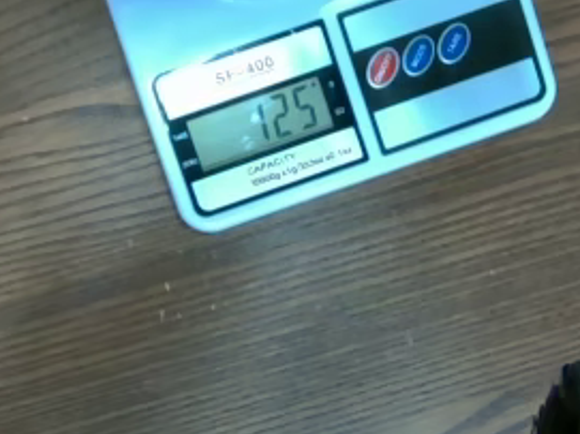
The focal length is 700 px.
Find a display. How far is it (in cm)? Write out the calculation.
Pixel: (275, 116)
Endpoints: (196, 146), (327, 100)
Apparent span = √((327 - 196)² + (146 - 100)²) = 139 px
Physical span ≈ 5.2 cm
Depth = focal length × physical span / apparent span = 700 × 5.2 / 139 = 26.2 cm
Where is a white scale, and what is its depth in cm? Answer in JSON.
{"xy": [337, 56], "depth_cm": 26.1}
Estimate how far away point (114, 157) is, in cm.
27.8
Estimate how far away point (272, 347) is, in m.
0.27
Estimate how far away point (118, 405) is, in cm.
27.2
